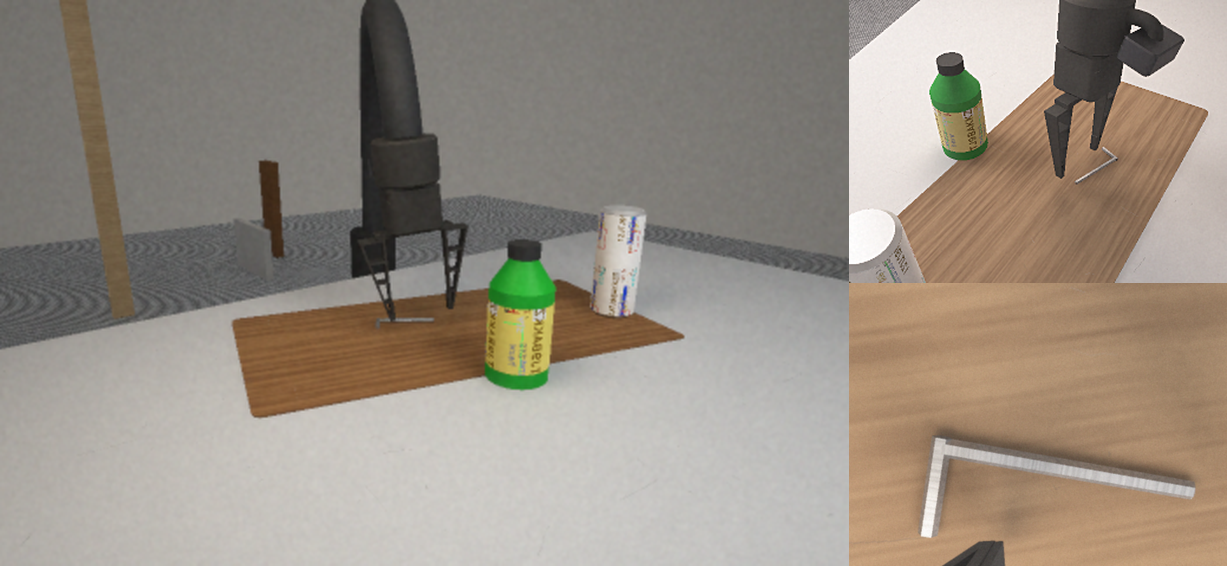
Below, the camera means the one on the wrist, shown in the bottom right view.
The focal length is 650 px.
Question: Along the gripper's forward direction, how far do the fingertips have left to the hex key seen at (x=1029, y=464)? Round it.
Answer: About 1 cm, forward only.

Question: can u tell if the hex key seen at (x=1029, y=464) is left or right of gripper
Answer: That's left.

